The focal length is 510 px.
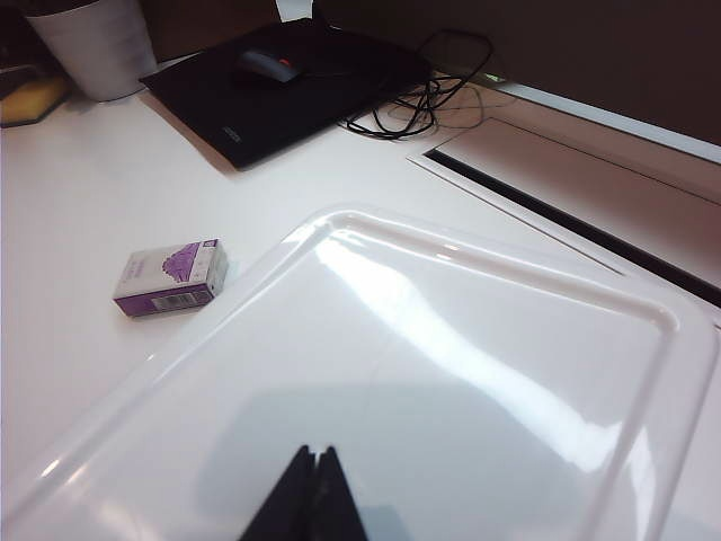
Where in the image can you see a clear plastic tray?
(631, 327)

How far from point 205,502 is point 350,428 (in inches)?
3.52

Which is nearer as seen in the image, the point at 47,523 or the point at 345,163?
the point at 47,523

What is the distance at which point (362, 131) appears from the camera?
0.568 m

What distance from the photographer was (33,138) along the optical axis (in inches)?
28.46

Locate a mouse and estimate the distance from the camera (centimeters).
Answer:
(268,67), 63.6 centimeters

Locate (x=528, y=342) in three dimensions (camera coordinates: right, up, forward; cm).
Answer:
(10.3, -4.7, 32.8)

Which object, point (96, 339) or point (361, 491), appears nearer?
point (361, 491)

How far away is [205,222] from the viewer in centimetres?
49.3

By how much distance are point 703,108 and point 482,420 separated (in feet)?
0.989

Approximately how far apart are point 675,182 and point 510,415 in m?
0.261

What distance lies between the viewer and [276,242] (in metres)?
0.452

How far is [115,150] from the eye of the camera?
0.647 meters

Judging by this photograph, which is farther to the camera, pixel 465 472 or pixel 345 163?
pixel 345 163

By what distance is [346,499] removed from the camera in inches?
3.18

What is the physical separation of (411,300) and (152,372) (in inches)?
7.51

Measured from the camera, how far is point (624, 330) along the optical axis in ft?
1.055

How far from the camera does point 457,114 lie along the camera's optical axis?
563 millimetres

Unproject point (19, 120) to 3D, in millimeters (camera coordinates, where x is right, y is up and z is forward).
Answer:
(-516, 221, 762)
